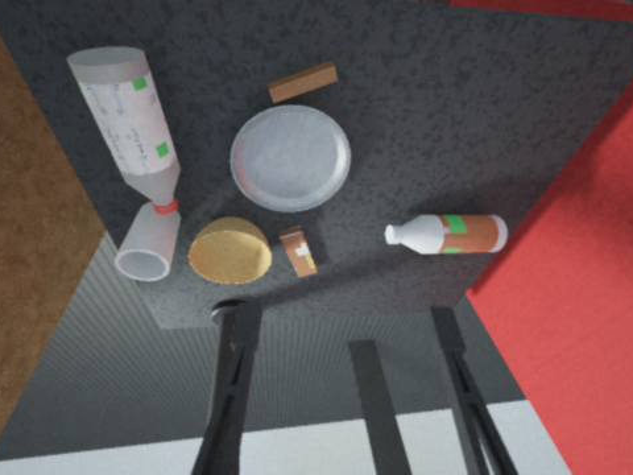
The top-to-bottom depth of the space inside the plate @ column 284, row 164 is 1.5 centimeters.
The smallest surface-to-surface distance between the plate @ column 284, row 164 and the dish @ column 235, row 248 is 3.9 centimeters.
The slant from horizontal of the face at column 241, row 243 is 0 degrees.
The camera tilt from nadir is 46 degrees.
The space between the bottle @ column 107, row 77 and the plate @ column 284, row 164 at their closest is 6.1 centimeters.
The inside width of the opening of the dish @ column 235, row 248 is 12.2 centimeters.
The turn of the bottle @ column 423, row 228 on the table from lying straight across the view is 7 degrees.
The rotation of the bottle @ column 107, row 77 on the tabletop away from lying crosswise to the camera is 87 degrees.
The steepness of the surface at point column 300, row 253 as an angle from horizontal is 1 degree.
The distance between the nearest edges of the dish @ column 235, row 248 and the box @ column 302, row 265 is 2.2 centimeters.
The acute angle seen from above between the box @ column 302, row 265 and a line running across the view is 76 degrees.
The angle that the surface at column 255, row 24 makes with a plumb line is 90 degrees.
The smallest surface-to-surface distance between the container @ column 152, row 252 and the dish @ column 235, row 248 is 2.2 centimeters.
